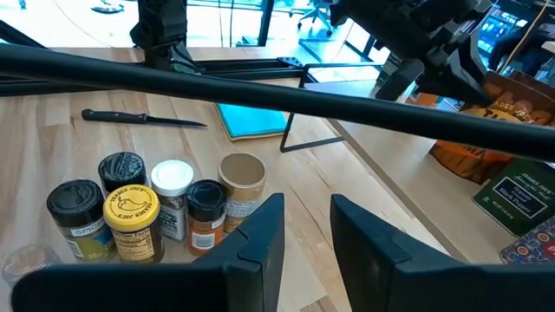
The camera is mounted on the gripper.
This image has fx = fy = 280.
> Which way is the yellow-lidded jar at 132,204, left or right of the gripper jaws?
left
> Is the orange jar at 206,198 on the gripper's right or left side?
left
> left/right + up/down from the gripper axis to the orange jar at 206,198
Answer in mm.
92 left; 91 down
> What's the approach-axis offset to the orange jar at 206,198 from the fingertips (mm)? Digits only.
169
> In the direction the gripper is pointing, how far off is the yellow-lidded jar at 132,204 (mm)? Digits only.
143
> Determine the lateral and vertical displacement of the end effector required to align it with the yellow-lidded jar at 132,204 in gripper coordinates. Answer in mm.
158 left; 83 down
